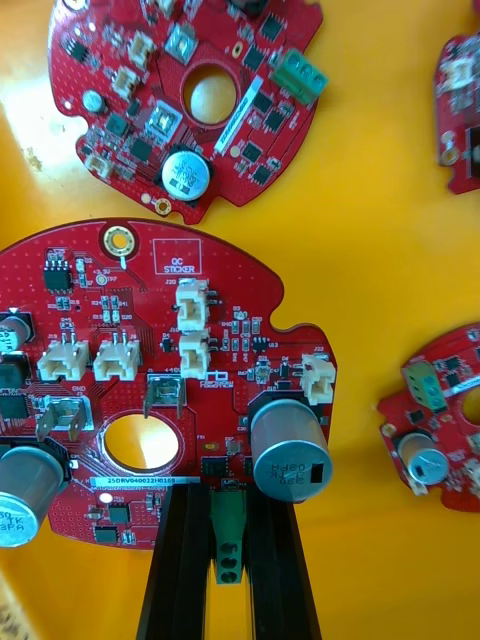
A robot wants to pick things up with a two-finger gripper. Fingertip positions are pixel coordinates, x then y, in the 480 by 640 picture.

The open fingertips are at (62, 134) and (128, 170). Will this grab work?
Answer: No

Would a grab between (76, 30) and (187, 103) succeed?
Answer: Yes

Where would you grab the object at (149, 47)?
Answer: [[93, 39], [171, 94]]

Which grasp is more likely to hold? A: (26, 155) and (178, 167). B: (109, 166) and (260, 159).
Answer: B

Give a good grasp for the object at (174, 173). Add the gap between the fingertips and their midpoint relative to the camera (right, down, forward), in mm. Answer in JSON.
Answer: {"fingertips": [[134, 174], [238, 177]], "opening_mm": 37, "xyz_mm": [-16, -48, 141]}

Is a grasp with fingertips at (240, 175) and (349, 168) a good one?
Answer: No

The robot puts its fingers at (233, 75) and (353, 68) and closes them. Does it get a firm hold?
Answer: Yes

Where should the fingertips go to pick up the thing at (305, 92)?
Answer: [[268, 121], [323, 36]]

